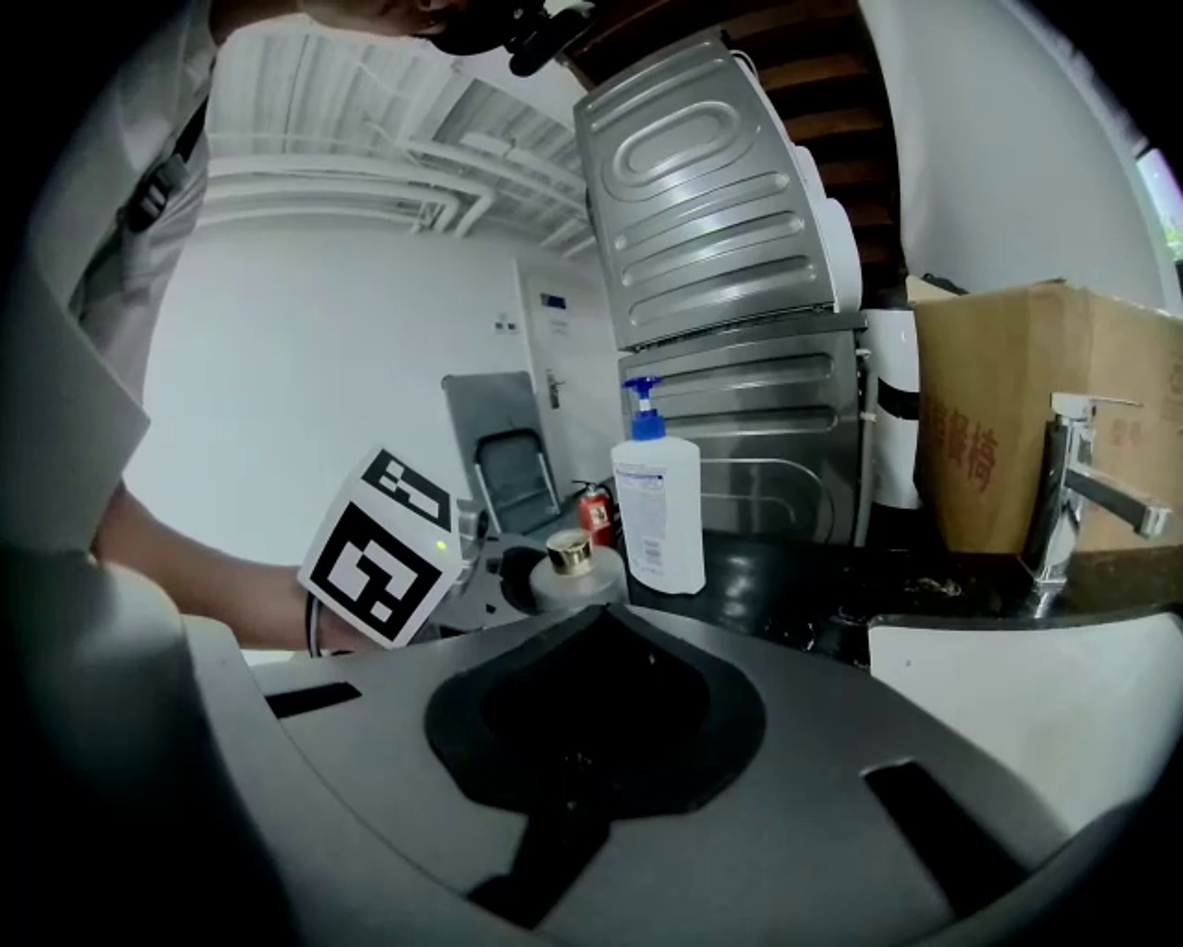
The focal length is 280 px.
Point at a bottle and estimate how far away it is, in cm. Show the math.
Pixel: (581, 574)
Edge pixels: (532, 573), (622, 562)
Span in pixels = √((622 − 532)² + (573 − 562)²) = 91 px
Real span ≈ 6.1 cm
Depth = focal length × real span / span in pixels = 280 × 6.1 / 91 = 18.8 cm
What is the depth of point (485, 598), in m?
0.143
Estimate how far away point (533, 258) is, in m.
1.978
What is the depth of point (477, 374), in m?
1.569
